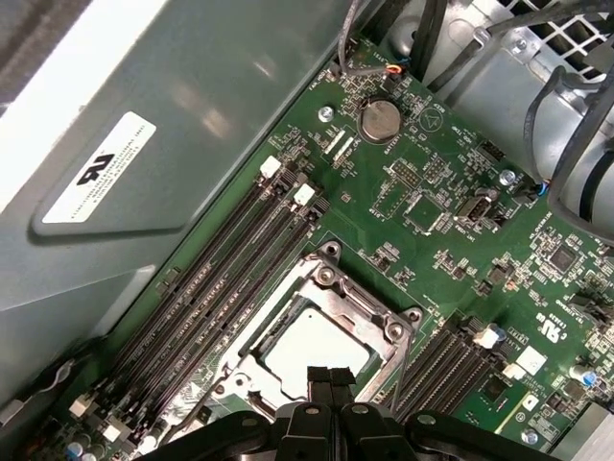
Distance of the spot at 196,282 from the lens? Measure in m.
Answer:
approximately 0.196 m
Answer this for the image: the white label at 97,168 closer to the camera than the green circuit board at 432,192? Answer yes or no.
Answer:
yes
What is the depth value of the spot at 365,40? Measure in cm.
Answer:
approximately 19.5 cm
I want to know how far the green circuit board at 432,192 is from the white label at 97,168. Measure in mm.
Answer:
approximately 161 mm
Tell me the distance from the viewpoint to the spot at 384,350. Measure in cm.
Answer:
approximately 19.3 cm
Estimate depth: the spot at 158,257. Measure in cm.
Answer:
approximately 18.2 cm
